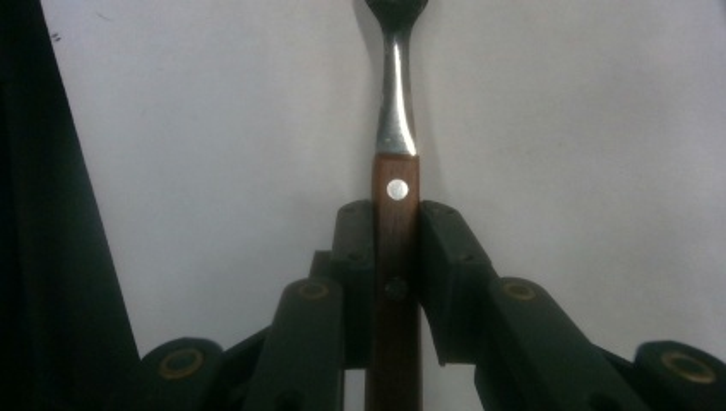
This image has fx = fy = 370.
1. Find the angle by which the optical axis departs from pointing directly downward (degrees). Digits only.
2
